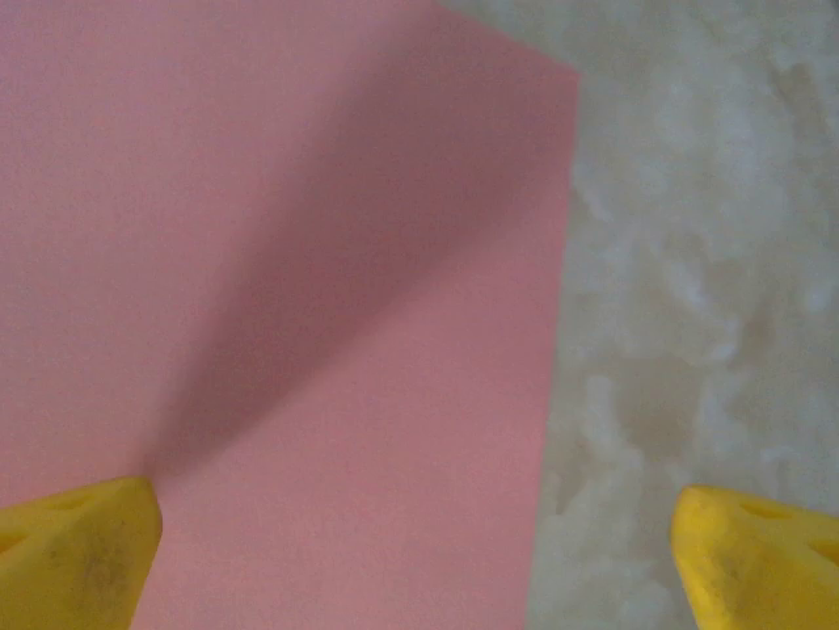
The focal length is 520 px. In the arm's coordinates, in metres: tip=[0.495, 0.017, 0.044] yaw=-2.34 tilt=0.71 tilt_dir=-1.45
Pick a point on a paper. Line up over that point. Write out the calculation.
Paper: at (283, 213)
Where the gripper would land: (357, 477)
Offset right in the image ≈ -0.018 m
Offset up in the image ≈ 0.059 m
Image right, in the arm's axes = (cos(yaw), sin(yaw)) = (cos(-2.34), sin(-2.34)) = (-0.696, -0.718)
Image up, in the arm's axes = (-sin(yaw), cos(yaw)) = (0.718, -0.696)
Move = offset right · image right + offset up · image up = -0.018 · (-0.696, -0.718) + 0.059 · (0.718, -0.696) = (0.055, -0.028) m
Goal = tip + move = (0.495, 0.017) + (0.055, -0.028) = (0.550, -0.011) m
Distance to move = √(0.055² + (-0.028)²) = 0.062 m
Lined up to begin with (within 0.02 m)? 0.062 ≥ 0.02, so no
